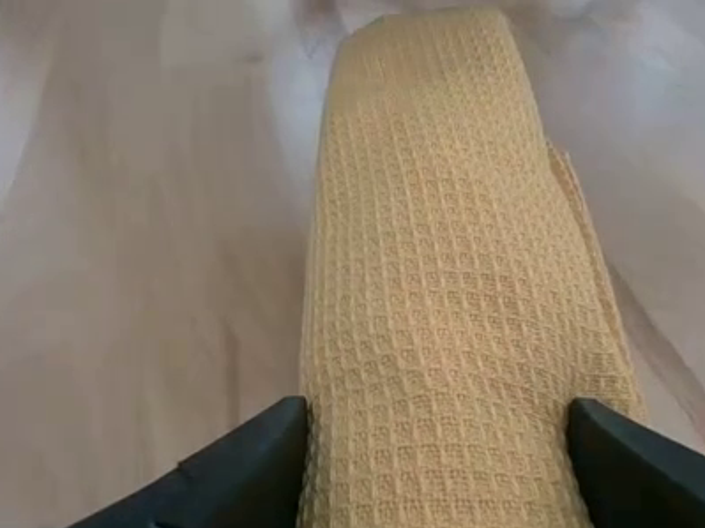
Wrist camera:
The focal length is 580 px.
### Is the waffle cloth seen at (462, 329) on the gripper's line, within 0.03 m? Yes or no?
Yes

